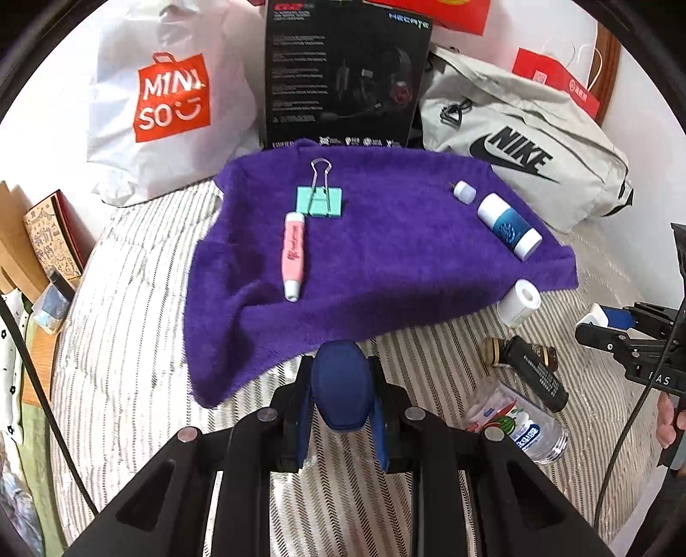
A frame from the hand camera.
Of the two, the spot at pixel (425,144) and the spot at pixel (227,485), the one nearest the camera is the spot at pixel (227,485).
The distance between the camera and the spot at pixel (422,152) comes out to 29.1 cm.
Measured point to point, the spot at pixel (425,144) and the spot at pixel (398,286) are 32.9 cm apart.
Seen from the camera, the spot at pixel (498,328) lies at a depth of 18.8 cm.
